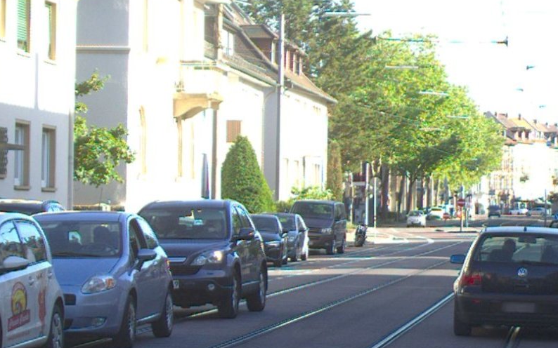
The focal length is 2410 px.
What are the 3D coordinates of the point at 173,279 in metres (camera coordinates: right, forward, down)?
(-1.17, 26.63, 1.16)

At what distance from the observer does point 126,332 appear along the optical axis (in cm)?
2525

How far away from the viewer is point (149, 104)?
216ft

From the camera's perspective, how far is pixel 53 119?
2120 inches

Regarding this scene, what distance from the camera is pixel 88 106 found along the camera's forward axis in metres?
57.4

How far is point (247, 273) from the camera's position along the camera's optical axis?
32.7 meters

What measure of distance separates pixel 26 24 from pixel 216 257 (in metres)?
19.6

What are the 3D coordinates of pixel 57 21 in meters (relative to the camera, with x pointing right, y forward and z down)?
(-4.95, 54.04, -3.39)

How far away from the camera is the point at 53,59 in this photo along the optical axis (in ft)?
176

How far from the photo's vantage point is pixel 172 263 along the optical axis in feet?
87.2

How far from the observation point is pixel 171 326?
29.8 m

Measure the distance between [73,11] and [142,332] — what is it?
31637 mm

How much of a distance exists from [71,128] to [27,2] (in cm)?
568

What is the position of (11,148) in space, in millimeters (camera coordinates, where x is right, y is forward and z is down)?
(-5528, 49836, -527)

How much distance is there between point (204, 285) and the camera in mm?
32395
